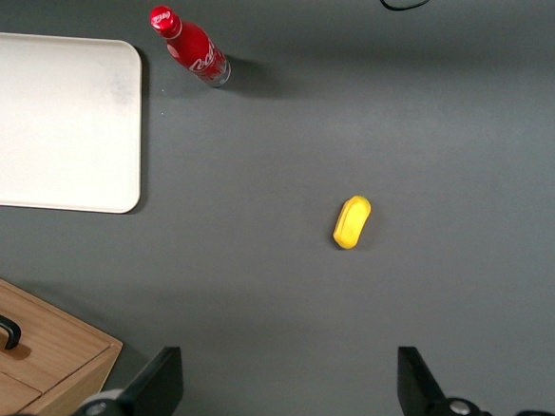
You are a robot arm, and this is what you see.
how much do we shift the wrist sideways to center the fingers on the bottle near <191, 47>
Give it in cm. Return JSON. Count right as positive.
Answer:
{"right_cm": -13.2}
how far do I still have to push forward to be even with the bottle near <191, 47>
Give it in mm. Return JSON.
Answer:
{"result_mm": 313}
